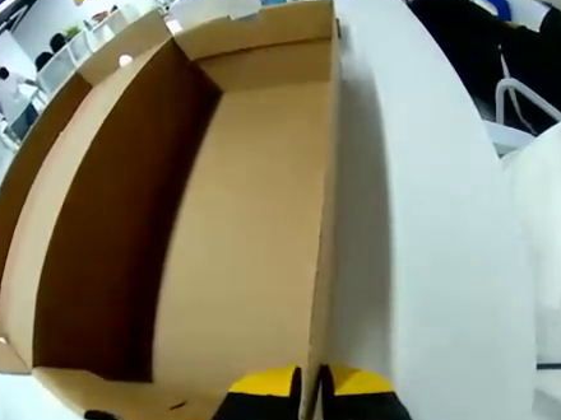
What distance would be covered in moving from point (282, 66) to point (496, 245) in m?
0.24

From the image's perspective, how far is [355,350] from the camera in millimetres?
137

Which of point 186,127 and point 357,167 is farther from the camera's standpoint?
point 186,127

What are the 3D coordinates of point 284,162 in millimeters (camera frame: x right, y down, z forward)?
(3, -38, 209)

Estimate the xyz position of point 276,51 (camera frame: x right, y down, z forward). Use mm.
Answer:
(-8, -156, 229)

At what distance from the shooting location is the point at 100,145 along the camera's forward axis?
0.518 feet

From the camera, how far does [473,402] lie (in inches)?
3.89

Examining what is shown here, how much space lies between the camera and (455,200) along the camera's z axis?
16.3 centimetres

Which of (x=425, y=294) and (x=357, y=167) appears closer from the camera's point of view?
(x=425, y=294)

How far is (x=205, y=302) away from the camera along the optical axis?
0.17 meters

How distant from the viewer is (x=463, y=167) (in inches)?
6.85

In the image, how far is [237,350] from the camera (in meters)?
0.15

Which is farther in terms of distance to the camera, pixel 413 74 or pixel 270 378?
pixel 413 74

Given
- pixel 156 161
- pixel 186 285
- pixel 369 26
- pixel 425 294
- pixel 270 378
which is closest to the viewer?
pixel 270 378

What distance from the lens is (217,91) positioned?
10.85 inches

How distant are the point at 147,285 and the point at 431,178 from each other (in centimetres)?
23.6

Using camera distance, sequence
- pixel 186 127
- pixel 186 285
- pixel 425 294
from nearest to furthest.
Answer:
pixel 425 294, pixel 186 285, pixel 186 127

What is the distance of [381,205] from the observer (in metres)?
0.17

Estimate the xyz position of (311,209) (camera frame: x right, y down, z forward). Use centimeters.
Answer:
(2.1, -0.1, 18.5)

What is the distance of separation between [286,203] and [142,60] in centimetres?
19.6

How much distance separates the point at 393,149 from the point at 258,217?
117 mm

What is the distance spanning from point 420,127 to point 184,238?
8.45 inches

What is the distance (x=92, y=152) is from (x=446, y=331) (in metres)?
0.26
